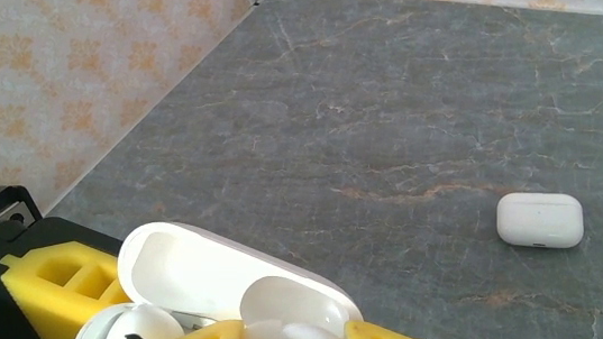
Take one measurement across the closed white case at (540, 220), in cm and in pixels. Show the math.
True size ≈ 4.3 cm
Opposite edges: (540, 193), (540, 247)
Apparent size = 247 - 193 = 54 px
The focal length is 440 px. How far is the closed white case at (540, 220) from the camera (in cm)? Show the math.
Distance from the camera = focal length × true size / apparent size = 440 × 4.3 / 54 = 35.0 cm
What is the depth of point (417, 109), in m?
0.476
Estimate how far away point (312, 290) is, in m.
0.098
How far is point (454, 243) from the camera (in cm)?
36.9
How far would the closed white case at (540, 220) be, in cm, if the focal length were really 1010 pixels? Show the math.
Distance from the camera = focal length × true size / apparent size = 1010 × 4.3 / 54 = 80.4 cm
